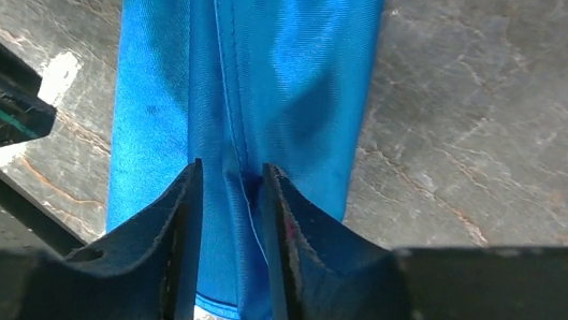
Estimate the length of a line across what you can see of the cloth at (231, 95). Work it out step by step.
Real size ≈ 9.4 cm
Edge pixels: (117, 88), (364, 105)
Size in the image = √((364 − 117)² + (105 − 88)²) = 248 px
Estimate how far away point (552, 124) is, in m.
0.147
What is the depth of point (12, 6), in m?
0.178
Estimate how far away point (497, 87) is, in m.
0.146
